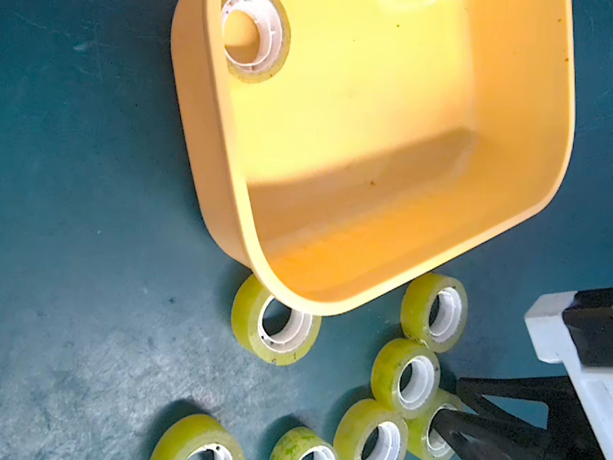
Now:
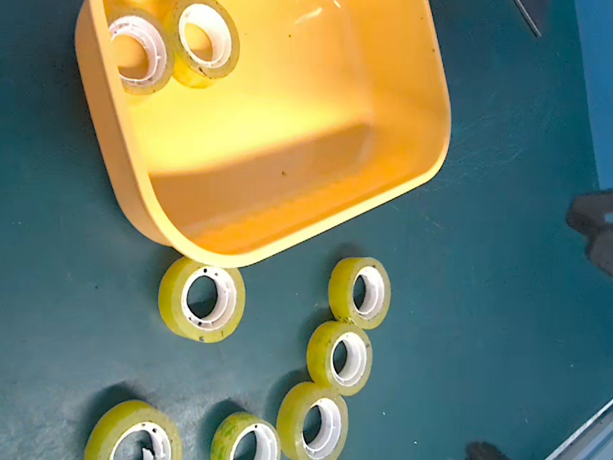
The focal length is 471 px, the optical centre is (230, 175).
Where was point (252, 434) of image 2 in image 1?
[312, 454]
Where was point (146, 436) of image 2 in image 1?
[210, 453]
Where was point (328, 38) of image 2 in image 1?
[439, 29]
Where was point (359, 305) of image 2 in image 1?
[432, 326]
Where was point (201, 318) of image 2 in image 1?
[273, 337]
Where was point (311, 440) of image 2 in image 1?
[366, 458]
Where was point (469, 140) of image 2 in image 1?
hidden
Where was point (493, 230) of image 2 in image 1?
[577, 245]
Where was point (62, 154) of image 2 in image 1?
[146, 157]
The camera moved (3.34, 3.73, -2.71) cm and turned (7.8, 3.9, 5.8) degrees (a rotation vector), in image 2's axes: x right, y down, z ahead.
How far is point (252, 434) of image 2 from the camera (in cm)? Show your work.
Same point in image 1: (312, 454)
Lens distortion: small, but non-square pixels can throw off triangulation
Depth by eye ≈ 28.8 cm
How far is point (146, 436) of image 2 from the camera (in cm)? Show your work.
Same point in image 1: (210, 453)
Lens distortion: small, but non-square pixels can throw off triangulation
Depth by eye ≈ 25.5 cm
